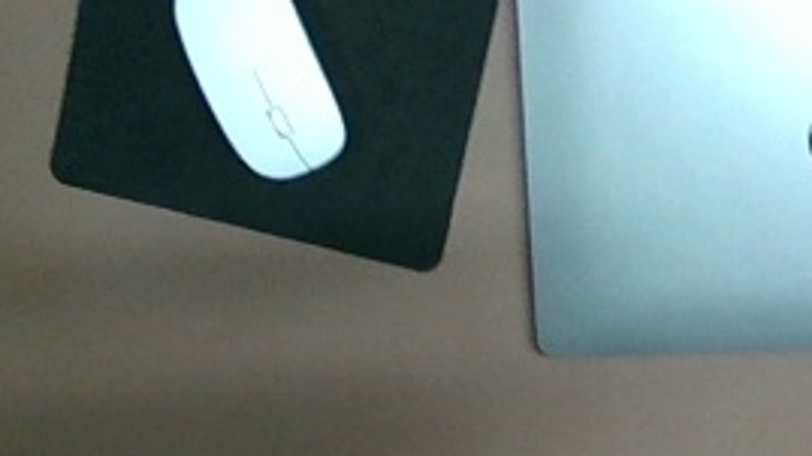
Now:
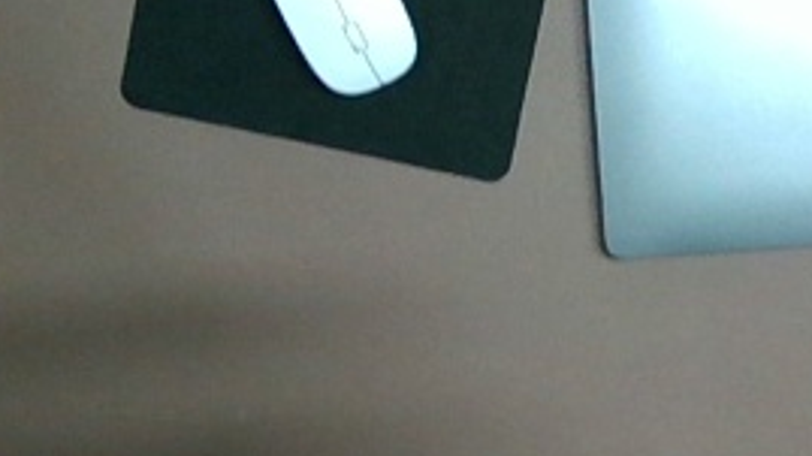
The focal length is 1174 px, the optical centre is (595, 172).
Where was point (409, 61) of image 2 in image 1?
[337, 147]
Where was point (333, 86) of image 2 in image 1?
[259, 170]
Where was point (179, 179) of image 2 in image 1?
[107, 259]
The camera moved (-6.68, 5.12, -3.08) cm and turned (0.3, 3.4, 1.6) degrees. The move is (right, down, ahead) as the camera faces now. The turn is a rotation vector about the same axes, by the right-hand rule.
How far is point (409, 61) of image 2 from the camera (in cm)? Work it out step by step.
Same point in image 1: (337, 147)
Lens distortion: small
Corrected for the turn = (337, 147) rotated by (-0.3, -3.4, -1.6) degrees = (262, 161)
Shift in x = 262 - 409 = -147 px
Pixels from centre = 262 - 595 = -333 px
Depth = (focal length * move right - pixels from centre * move ahead) / shift = (1174 * (-6.68) - (-333) * (-3.08)) / (-147) = (-7842.32 - 1025.64) / (-147) = -8867.96 / (-147) = 60.3 cm
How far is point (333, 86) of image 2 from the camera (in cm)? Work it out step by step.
Same point in image 1: (259, 170)
Lens distortion: small
Corrected for the turn = (259, 170) rotated by (-0.3, -3.4, -1.6) degrees = (182, 187)
Shift in x = 182 - 333 = -151 px
Pixels from centre = 182 - 595 = -413 px
Depth = (focal length * move right - pixels from centre * move ahead) / shift = (1174 * (-6.68) - (-413) * (-3.08)) / (-151) = (-7842.32 - 1272.04) / (-151) = -9114.36 / (-151) = 60.4 cm
